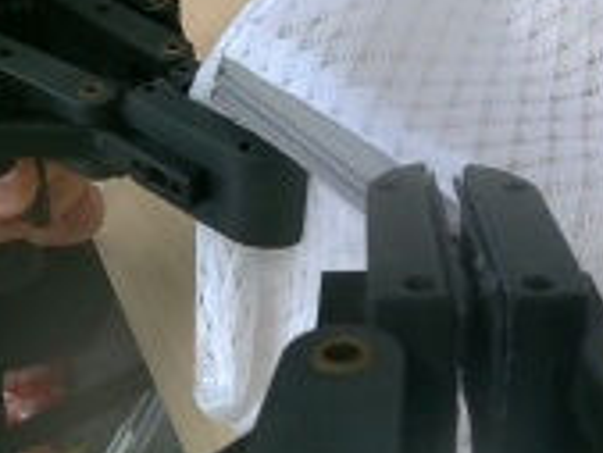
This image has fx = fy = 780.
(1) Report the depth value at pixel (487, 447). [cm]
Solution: The camera is 8.0 cm from pixel (487, 447).
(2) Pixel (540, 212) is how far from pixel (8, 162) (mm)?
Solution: The distance is about 110 mm.
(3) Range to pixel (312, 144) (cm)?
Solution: Around 14.1 cm.
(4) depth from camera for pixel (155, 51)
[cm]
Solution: Roughly 18.2 cm.
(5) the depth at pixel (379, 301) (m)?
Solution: The depth is 0.074 m.
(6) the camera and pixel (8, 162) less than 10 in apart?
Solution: Yes.
